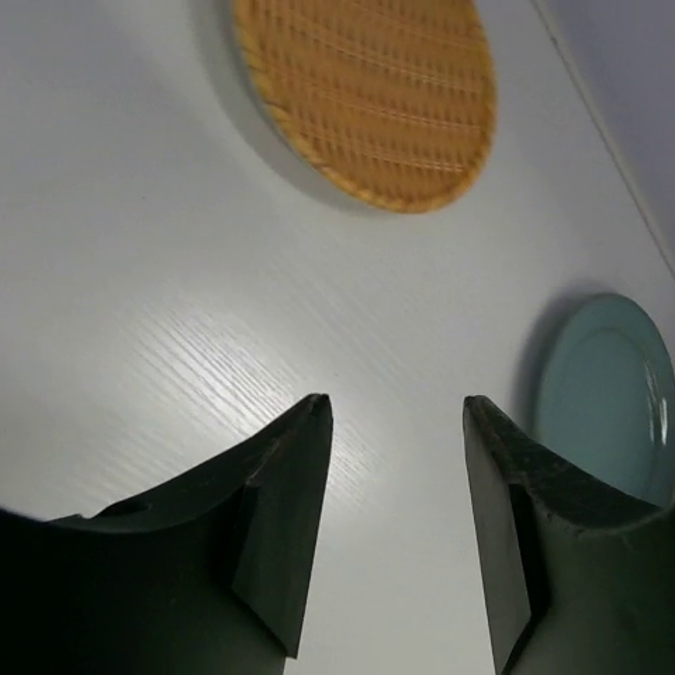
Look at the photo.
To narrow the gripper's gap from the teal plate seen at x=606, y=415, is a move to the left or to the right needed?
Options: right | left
right
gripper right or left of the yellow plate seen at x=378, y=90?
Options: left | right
right
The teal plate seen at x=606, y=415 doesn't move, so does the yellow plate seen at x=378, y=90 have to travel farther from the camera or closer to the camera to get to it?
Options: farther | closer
farther
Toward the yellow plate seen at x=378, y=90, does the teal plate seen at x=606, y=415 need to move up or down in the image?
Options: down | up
up
